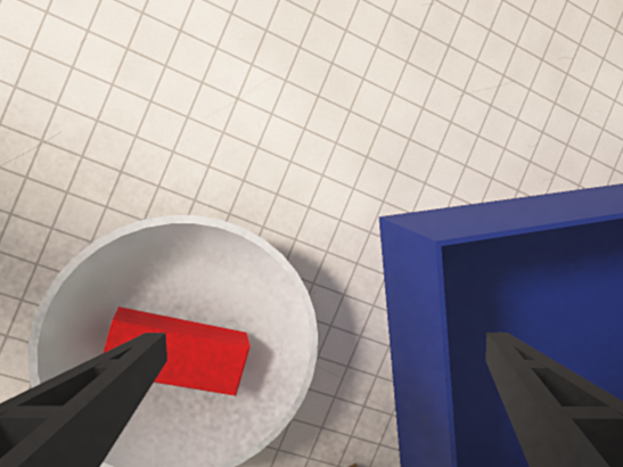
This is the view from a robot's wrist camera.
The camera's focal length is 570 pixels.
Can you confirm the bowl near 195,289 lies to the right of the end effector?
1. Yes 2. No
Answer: 2. No
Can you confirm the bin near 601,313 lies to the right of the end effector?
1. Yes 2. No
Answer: 1. Yes
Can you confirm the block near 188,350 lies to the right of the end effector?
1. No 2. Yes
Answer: 1. No
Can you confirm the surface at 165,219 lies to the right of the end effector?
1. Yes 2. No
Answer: 2. No
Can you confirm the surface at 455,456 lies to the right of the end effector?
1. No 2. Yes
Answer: 2. Yes
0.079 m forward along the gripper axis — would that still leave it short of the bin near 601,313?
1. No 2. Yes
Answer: 2. Yes
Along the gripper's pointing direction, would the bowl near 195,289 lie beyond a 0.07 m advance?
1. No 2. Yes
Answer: 2. Yes
